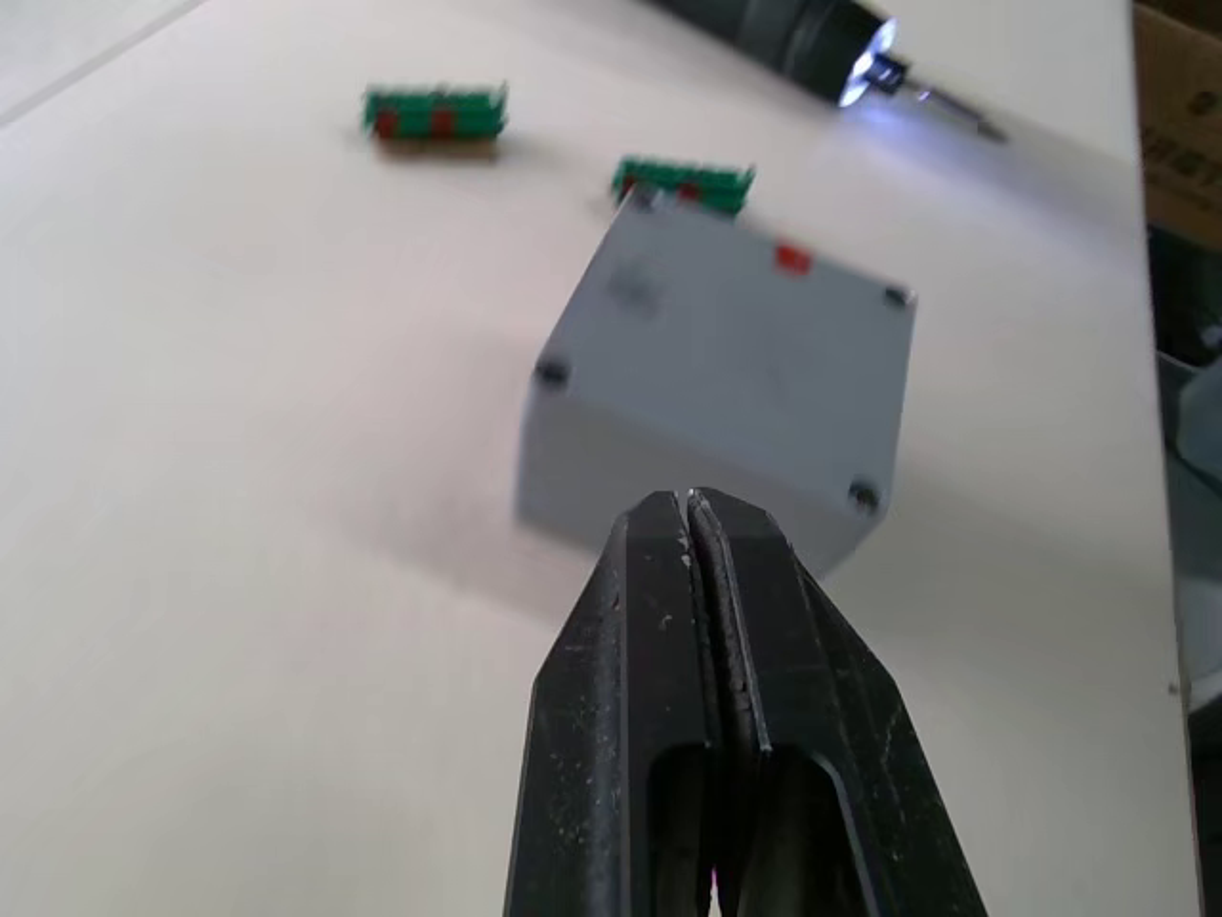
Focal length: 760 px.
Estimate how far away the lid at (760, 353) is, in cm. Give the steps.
True span: about 7.7 cm
Edges: (582, 282), (901, 409)
Span in the image = sqrt((901 - 582)^2 + (409 - 282)^2) = 343 px
Depth = focal length * true span / span in the image = 760 * 7.7 / 343 = 17.1 cm
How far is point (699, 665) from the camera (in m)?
0.063
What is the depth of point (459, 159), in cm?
27.1
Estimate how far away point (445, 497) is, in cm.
20.0
